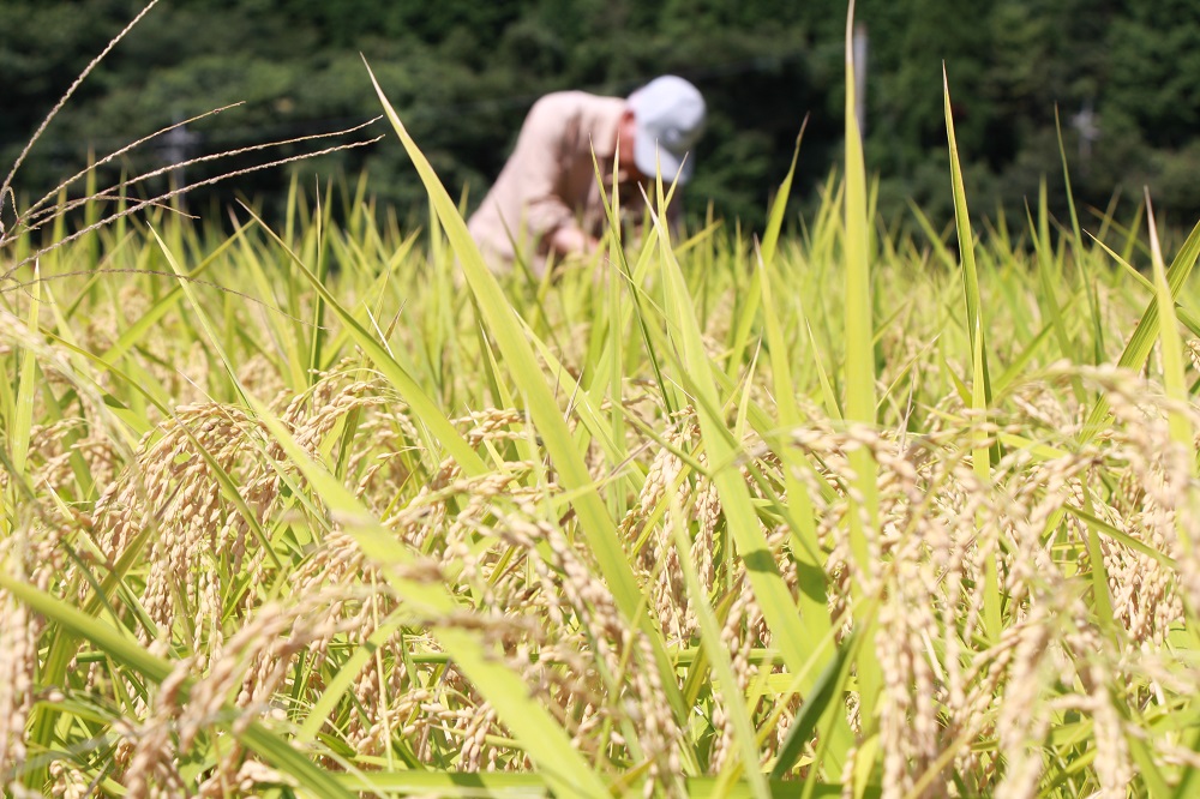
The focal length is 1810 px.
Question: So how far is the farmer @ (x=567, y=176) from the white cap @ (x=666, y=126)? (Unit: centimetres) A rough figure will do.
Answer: Around 28 centimetres, point to point.

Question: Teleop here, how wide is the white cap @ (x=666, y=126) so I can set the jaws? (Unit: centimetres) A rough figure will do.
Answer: 16 centimetres

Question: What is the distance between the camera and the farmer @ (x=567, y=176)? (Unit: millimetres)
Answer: Approximately 4114 millimetres.

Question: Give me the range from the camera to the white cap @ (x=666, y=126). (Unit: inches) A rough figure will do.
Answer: The camera is 166 inches from the white cap @ (x=666, y=126).

